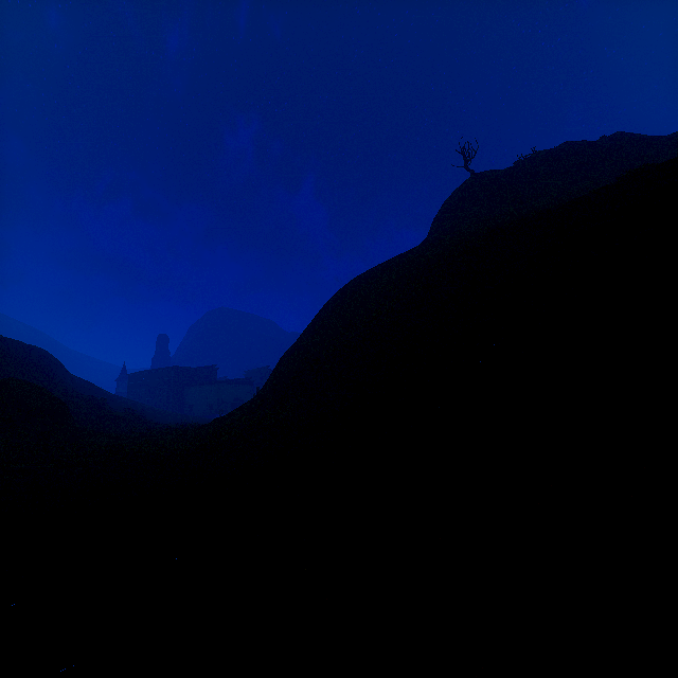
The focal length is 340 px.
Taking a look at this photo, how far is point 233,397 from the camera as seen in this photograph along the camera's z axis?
71.4 metres

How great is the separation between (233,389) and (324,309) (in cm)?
5400

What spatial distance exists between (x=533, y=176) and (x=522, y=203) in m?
4.90

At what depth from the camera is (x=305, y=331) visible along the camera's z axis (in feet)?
76.1

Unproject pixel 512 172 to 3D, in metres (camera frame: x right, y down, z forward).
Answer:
(14.27, -13.75, 27.94)

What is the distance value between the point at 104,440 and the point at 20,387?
5.05m

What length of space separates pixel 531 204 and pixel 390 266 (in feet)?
33.5

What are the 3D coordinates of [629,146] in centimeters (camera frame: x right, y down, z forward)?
(2169, -1434, 2528)

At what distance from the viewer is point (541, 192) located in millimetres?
23844

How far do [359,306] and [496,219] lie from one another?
11049mm

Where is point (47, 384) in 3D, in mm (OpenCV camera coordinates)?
(-28088, 4333, 32625)

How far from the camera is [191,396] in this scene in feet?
235

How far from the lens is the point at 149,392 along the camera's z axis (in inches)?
2958

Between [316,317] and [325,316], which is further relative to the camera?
[316,317]

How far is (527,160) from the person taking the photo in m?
28.8

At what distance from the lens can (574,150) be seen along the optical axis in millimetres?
27203

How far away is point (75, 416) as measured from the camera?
2472 cm

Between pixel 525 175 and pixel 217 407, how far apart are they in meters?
62.3

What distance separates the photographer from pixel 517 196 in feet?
81.7
